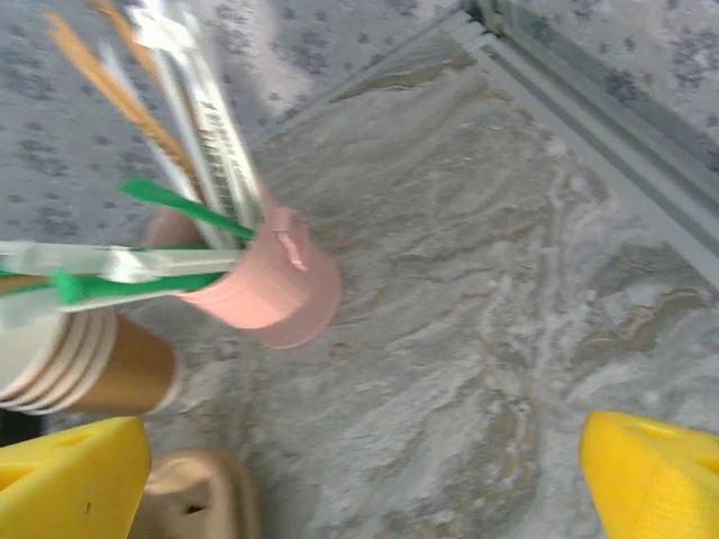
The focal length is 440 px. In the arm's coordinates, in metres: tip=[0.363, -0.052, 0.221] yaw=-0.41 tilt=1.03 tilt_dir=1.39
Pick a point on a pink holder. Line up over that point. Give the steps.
Pink holder: pixel (264, 292)
Where the gripper would land: (494, 496)
Offset right in the picture ≈ -0.112 m
Offset up in the picture ≈ 0.116 m
Picture right, in the arm's axes = (cos(yaw), sin(yaw)) = (cos(-0.41), sin(-0.41)) = (0.917, -0.399)
Picture up, in the arm's axes = (-sin(yaw), cos(yaw)) = (0.399, 0.917)
Move = offset right · picture right + offset up · picture up = -0.112 · (0.917, -0.399) + 0.116 · (0.399, 0.917) = (-0.056, 0.151) m
Target = tip + move = (0.363, -0.052) + (-0.056, 0.151) = (0.307, 0.099) m
Distance to move = √((-0.056)² + 0.151²) = 0.161 m
Lined up before the move (within 0.02 m)? 0.161 ≥ 0.02, so no
